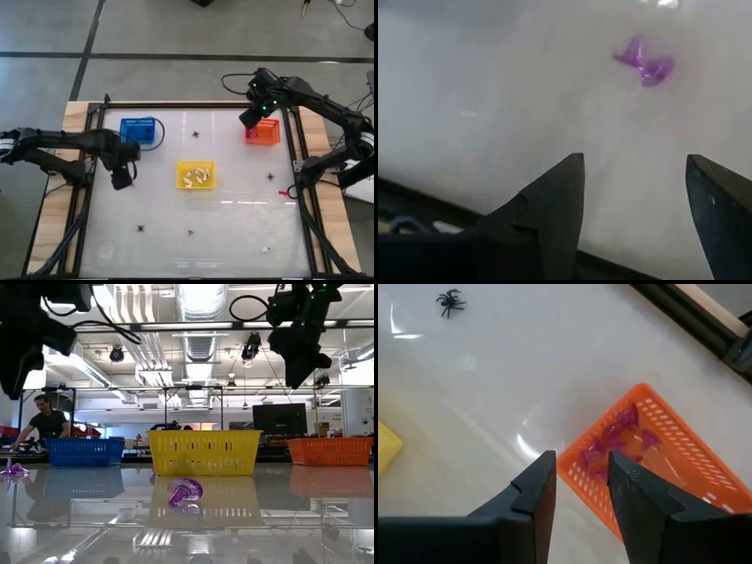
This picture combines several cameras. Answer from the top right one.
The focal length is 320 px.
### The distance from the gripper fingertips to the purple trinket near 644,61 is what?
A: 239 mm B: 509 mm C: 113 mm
C

